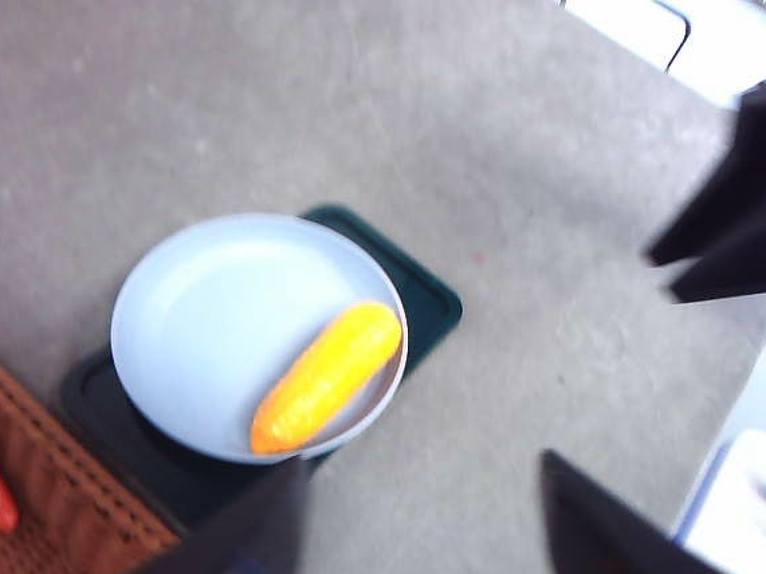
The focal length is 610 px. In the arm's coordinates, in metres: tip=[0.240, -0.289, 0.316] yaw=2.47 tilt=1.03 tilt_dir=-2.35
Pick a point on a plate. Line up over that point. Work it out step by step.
Plate: at (215, 322)
Spot straight below the gripper: below the picture
Error right in the picture: about -0.110 m
Error up in the picture: about 0.229 m
Picture right, in the arm's axes = (cos(yaw), sin(yaw)) = (cos(2.47), sin(2.47)) = (-0.783, 0.622)
Picture up, in the arm's axes = (-sin(yaw), cos(yaw)) = (-0.622, -0.783)
Move = error right * picture right + error up * picture up = -0.110 * (-0.783, 0.622) + 0.229 * (-0.622, -0.783) = (-0.056, -0.248) m
New position = tip + move = (0.240, -0.289) + (-0.056, -0.248) = (0.184, -0.537) m
Distance to move = sqrt((-0.056)^2 + (-0.248)^2) = 0.254 m
Lined up before the move (within 0.02 m)? 0.254 >= 0.02, so no
